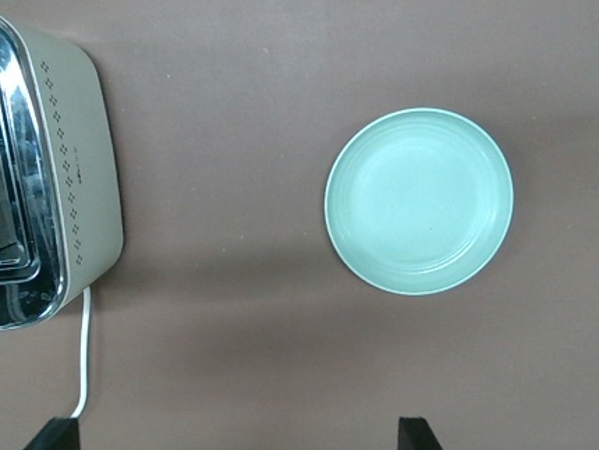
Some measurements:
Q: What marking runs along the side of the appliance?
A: Small clusters of dark dots
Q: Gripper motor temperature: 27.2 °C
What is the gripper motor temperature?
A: 27.2 °C
Q: i need the depth for the spot at (162, 18)
A: 55.4cm
Q: the toaster near (63, 163) or the pale green plate near (419, 199) nearer to camera
A: the toaster
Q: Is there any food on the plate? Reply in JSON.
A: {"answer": "no"}
Q: What's the camera's distance to the spot at (39, 202)?
A: 40.4cm
Q: how far away is the spot at (142, 144) from the camera in this shot
A: 57.6cm
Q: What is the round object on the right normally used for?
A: It is normally used for serving or holding food.
